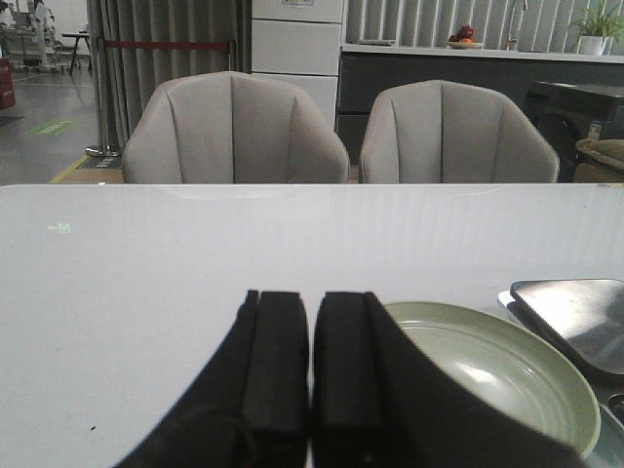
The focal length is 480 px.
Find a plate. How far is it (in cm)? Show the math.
Pixel: (508, 366)
Edge pixels: (405, 302), (599, 424)
Size in pixels = √((599 - 405)² + (424 - 302)²) = 229 px
Physical size ≈ 17.5 cm
Depth = focal length × physical size / size in pixels = 480 × 17.5 / 229 = 36.7 cm
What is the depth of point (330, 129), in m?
1.098
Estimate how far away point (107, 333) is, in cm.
43.3
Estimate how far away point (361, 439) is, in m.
0.077
